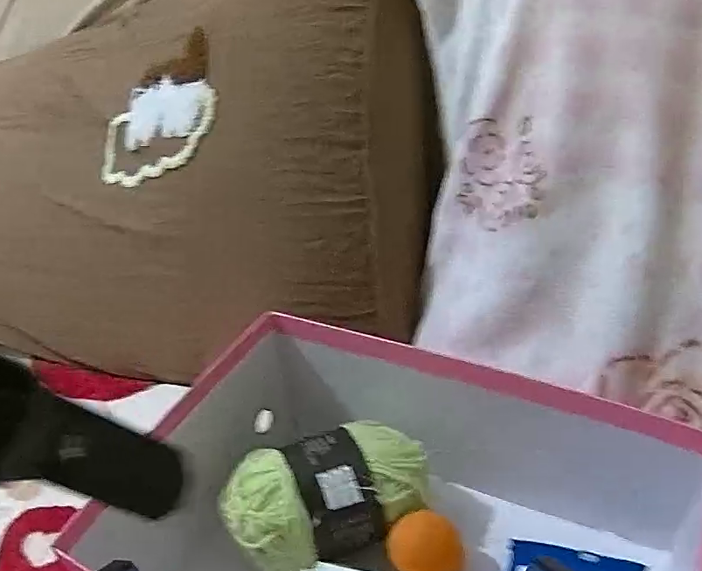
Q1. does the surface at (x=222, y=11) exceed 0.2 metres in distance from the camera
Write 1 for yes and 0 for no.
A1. 1

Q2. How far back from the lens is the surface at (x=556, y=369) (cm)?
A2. Approximately 36.6 centimetres.

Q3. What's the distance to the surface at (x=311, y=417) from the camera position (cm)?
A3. Roughly 45.0 centimetres.

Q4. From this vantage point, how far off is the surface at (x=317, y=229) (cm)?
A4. That's 43.7 centimetres.

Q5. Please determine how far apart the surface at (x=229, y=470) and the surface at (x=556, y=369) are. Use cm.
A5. Close to 21.6 centimetres.

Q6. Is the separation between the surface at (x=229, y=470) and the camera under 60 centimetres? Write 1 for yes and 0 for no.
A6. 1

